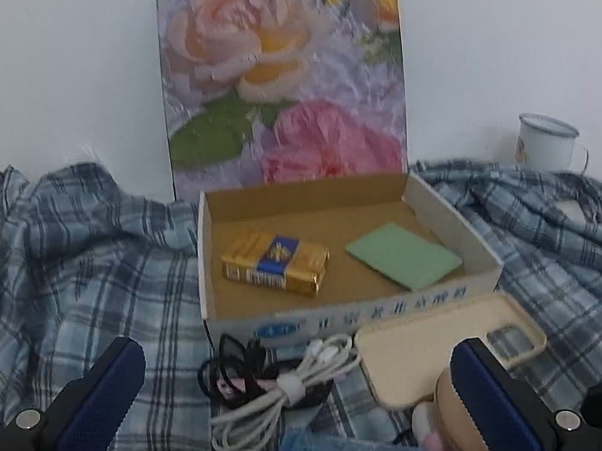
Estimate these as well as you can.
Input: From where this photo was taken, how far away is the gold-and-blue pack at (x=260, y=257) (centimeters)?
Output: 31.4 centimeters
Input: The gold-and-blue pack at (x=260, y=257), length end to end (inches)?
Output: 3.4 inches
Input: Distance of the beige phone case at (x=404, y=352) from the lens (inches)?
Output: 9.8 inches
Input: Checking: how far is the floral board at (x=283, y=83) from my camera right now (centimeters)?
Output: 40.6 centimeters
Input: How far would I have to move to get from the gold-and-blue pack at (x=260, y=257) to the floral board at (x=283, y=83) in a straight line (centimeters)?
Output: 21.5 centimeters
